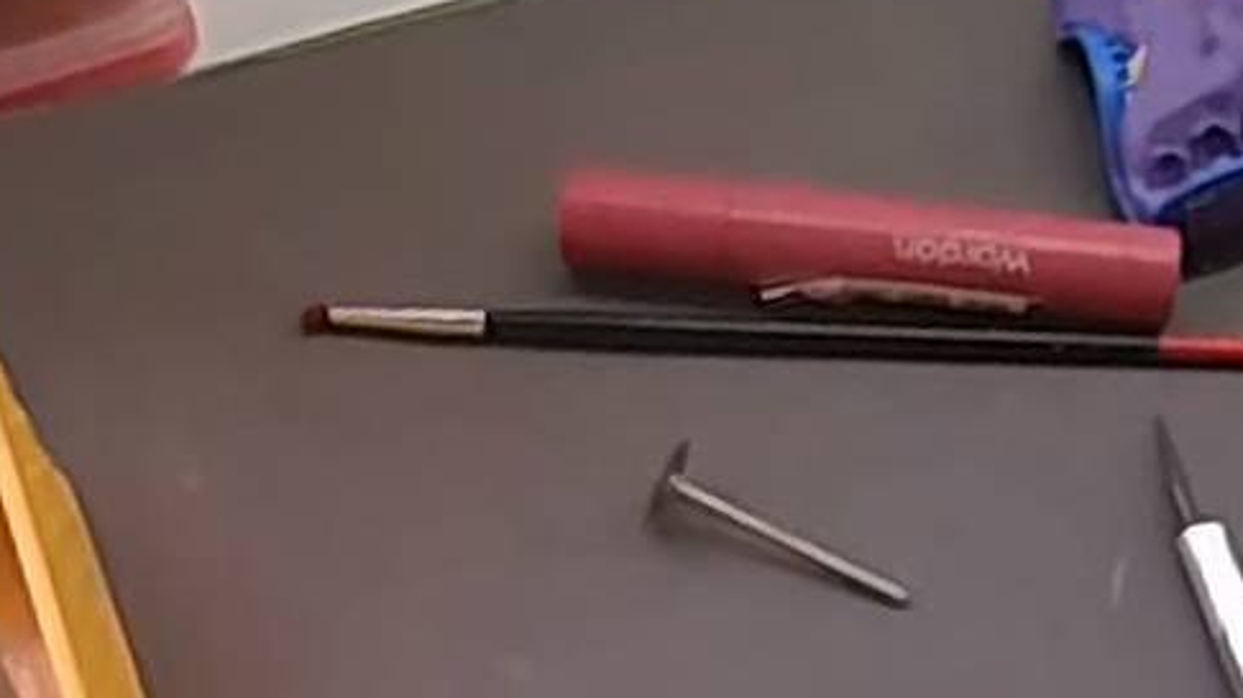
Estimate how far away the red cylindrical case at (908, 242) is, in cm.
34.7
